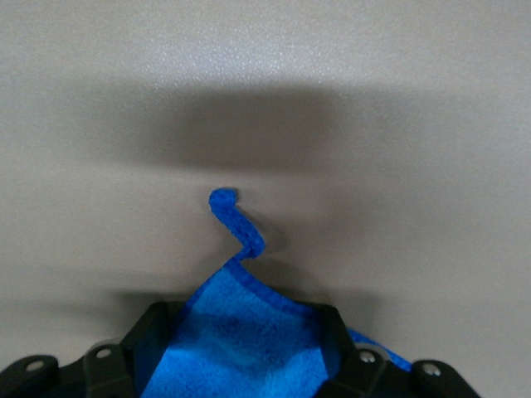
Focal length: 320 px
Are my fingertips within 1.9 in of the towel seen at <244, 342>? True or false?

true

